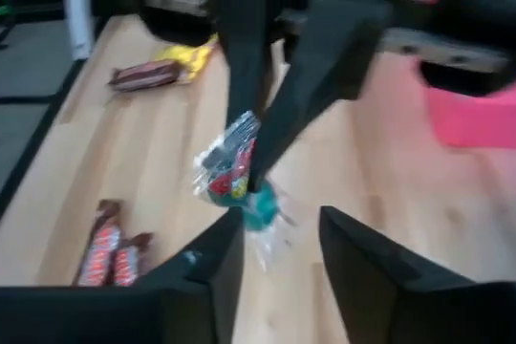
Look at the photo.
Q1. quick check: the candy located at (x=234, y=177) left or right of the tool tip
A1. left

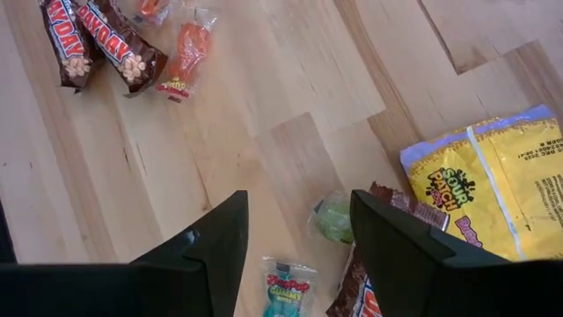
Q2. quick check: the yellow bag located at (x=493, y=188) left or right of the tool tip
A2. right

